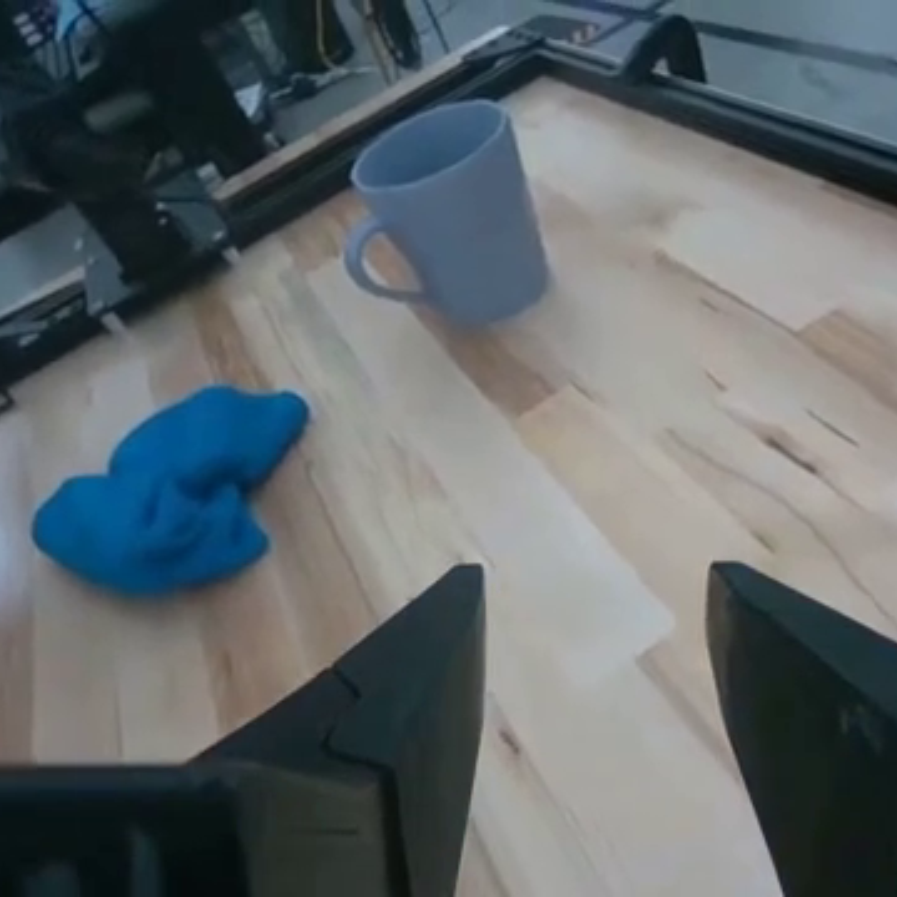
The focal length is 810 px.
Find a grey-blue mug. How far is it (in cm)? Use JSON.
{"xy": [442, 178], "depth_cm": 39.7}
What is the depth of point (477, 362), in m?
0.45
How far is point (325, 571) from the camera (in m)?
0.38
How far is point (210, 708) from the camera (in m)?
0.34
